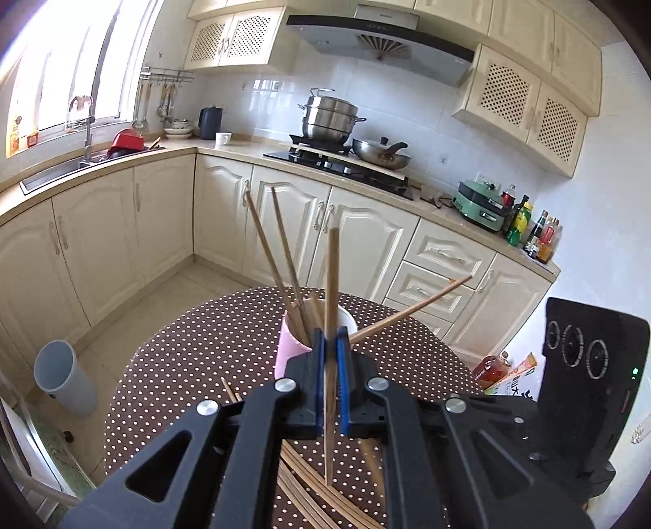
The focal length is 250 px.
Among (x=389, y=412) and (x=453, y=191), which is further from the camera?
(x=453, y=191)

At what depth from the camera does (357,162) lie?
3.613 feet

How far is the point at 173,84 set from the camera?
3.720ft

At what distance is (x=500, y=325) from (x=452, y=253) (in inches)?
21.65

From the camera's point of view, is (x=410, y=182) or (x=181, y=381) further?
(x=410, y=182)

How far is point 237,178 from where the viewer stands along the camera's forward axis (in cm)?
117.0

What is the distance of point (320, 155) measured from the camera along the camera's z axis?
1189 millimetres

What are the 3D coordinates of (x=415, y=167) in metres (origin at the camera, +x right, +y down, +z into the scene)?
(0.549, -0.658, 1.401)

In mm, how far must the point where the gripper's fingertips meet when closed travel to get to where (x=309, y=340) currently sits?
147

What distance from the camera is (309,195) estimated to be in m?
1.110

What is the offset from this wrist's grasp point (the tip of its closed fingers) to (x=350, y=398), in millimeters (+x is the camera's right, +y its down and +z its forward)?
(8, 6, -56)

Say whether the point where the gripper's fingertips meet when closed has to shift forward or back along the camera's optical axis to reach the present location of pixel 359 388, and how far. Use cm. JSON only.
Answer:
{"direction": "back", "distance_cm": 5.2}

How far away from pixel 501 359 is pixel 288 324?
52.78 inches

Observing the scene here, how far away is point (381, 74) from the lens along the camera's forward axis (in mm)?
1169

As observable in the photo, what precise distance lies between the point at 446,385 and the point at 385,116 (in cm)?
150.1

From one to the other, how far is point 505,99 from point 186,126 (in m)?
1.964

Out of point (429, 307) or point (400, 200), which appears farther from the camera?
point (429, 307)

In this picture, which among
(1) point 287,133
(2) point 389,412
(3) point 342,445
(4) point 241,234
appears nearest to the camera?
(2) point 389,412

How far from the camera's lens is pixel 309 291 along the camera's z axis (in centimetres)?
47.5

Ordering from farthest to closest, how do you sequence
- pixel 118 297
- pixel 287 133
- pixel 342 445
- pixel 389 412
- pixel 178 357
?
pixel 287 133 > pixel 118 297 > pixel 178 357 > pixel 342 445 > pixel 389 412

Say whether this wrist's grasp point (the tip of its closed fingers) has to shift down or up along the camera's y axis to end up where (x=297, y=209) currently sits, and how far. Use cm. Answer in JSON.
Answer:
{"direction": "up", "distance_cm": 33.3}

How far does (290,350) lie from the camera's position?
0.246m

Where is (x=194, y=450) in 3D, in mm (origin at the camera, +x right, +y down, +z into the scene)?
(-35, 46, 46)

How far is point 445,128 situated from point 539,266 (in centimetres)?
96.4

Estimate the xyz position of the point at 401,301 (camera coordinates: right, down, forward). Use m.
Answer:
(0.375, 0.149, 1.228)

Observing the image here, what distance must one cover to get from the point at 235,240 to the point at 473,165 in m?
1.532

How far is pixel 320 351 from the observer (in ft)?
0.336
